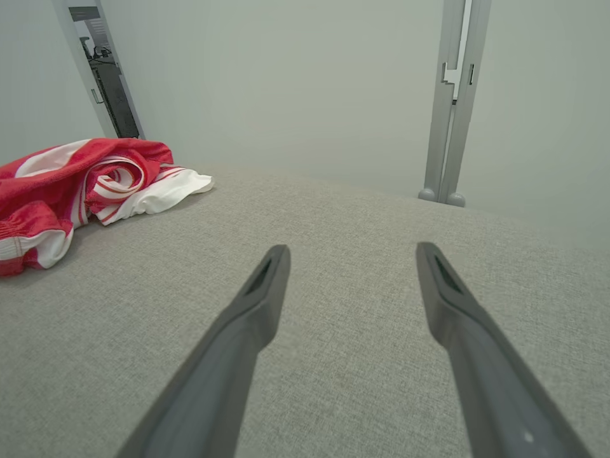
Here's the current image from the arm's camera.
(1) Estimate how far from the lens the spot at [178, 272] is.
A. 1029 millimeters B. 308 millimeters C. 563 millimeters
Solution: B
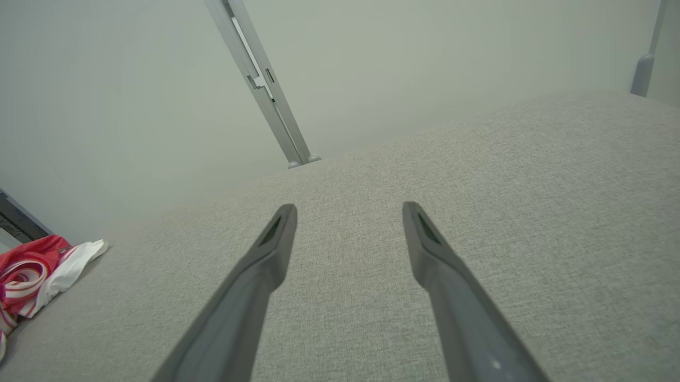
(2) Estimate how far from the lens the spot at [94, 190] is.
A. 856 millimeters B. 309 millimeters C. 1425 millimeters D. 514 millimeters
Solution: A
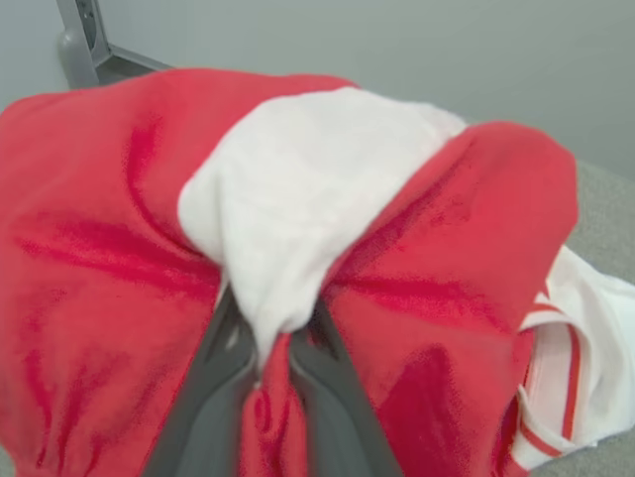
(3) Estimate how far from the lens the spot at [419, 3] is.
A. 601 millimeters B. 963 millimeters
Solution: A
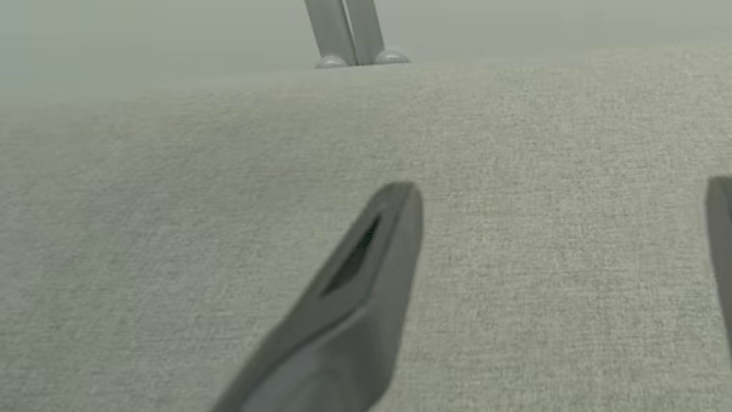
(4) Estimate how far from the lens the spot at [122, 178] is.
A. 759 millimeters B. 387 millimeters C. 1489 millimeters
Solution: B
